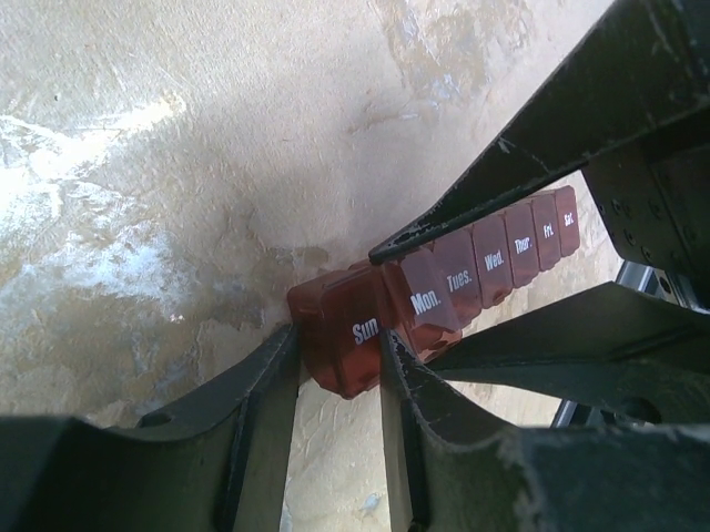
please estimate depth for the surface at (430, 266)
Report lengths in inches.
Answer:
6.6
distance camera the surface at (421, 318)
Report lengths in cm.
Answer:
16.2
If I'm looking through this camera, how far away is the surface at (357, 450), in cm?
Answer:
17.4
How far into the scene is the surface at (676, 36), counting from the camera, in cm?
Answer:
6.1
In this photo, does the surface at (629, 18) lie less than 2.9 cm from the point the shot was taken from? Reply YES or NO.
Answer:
NO
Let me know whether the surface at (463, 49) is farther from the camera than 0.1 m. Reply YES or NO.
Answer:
YES
